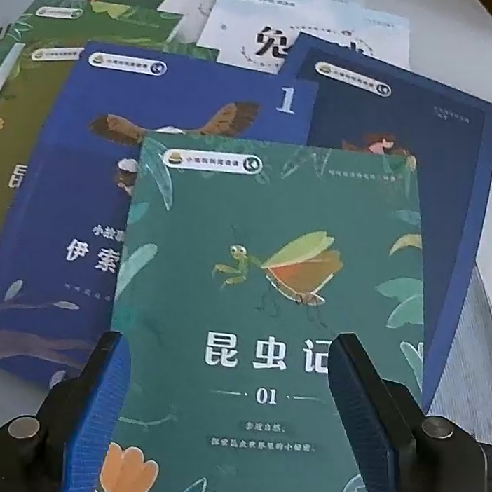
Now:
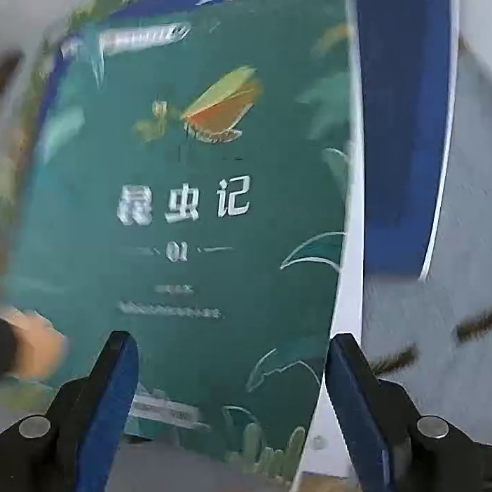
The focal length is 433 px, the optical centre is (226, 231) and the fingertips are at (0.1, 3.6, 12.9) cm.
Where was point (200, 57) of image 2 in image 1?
[276, 204]
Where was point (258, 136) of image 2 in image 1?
[340, 308]
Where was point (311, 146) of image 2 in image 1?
[390, 333]
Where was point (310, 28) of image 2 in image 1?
[384, 221]
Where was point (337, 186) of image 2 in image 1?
[414, 374]
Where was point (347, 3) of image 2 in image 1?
[416, 211]
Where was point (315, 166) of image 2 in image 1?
[394, 352]
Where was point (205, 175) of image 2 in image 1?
[290, 332]
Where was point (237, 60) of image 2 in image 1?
[315, 223]
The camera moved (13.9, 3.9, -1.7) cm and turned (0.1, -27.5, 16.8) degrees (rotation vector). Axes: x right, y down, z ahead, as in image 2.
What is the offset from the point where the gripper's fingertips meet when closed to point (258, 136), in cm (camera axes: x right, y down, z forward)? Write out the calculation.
Match in image 1: (340, 308)
Lens distortion: small
Without the rotation = (340, 308) rotated by (-0.1, 27.5, -16.8) degrees = (643, 248)
Disparity in x = 643 - 258 = 385 px
Pixels from centre = 643 - 226 = 417 px
Depth = (focal length · move right - pixels from centre · move ahead) / disparity = (433 · 13.9 - 417 · (-1.7)) / 385 = (6018.7 - (-708.9)) / 385 = 6727.6 / 385 = 17.5 cm
Right of the camera = (x - centre x) · depth / focal length = (258 - 226) · 17.5 / 433 = 1.3 cm
Down from the camera = (y - centre y) · depth / focal length = (136 - 231) · 17.5 / 433 = -3.8 cm
Offset = (right, down, depth) - fingertips = (1.3, -3.8, 17.5) - (0.1, 3.6, 12.9) = (1.2, -7.4, 4.6) cm
Between the fingers? no
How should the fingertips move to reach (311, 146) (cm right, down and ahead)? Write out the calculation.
Match in image 1: (390, 333)
Lens distortion: noticeable, but triangulation still works here
Without the rotation = (390, 333) rotated by (-0.1, 27.5, -16.8) degrees = (747, 264)
Disparity in x = 747 - 311 = 436 px
Pixels from centre = 747 - 226 = 521 px
Depth = (focal length · move right - pixels from centre · move ahead) / disparity = (433 · 13.9 - 521 · (-1.7)) / 436 = (6018.7 - (-885.7)) / 436 = 6904.4 / 436 = 15.8 cm
Right of the camera = (x - centre x) · depth / focal length = (311 - 226) · 15.8 / 433 = 3.1 cm
Down from the camera = (y - centre y) · depth / focal length = (146 - 231) · 15.8 / 433 = -3.1 cm
Offset = (right, down, depth) - fingertips = (3.1, -3.1, 15.8) - (0.1, 3.6, 12.9) = (3.0, -6.7, 2.9) cm
Between the fingers? no
